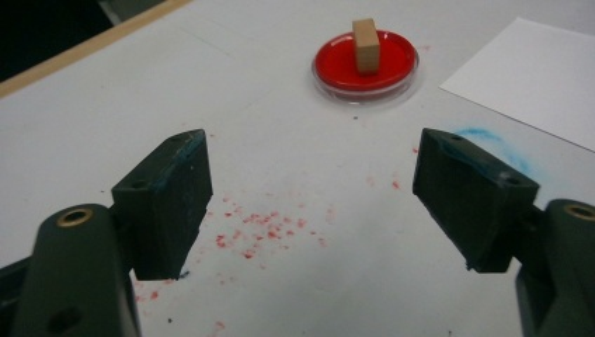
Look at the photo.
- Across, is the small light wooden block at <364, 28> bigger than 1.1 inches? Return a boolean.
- false
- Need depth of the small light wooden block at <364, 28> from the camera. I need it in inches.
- 8.3 inches
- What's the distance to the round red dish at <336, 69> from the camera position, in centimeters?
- 22.8 centimeters
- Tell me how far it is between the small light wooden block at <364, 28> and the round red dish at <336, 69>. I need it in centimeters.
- 3.4 centimeters
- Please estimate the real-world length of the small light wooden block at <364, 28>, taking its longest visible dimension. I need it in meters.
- 0.038 meters
